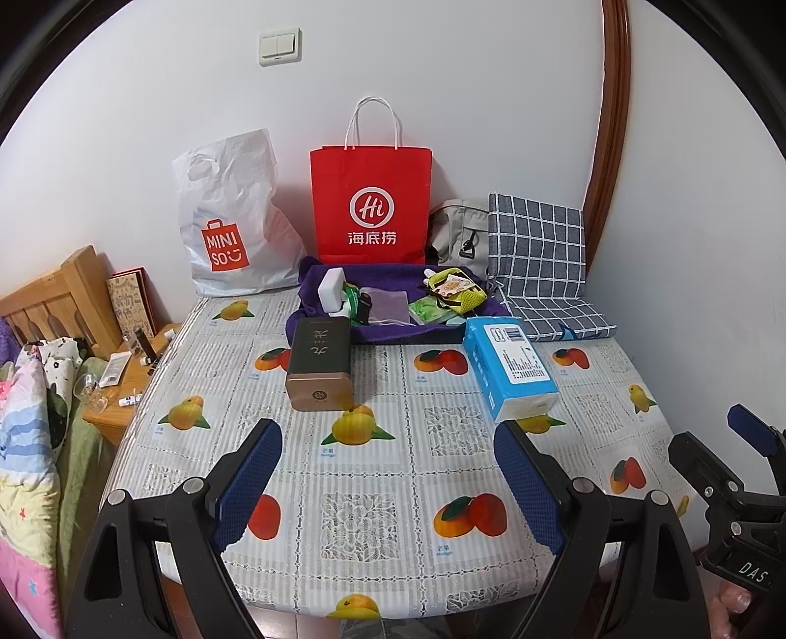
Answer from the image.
Operator: If the white plastic bag at pixel <231, 220> were pushed sideways toward the image's nearest edge, would it go left or right?
Robot: Left
Operator: Which of the white plastic bag at pixel <231, 220> or the dark tin box at pixel <320, 366> would need the larger backdrop to be photographed in full?
Robot: The white plastic bag
Operator: Which vertical rule-of-thirds line is the grey checked cushion at pixel <545, 265> farther from: left or right?
Robot: Left
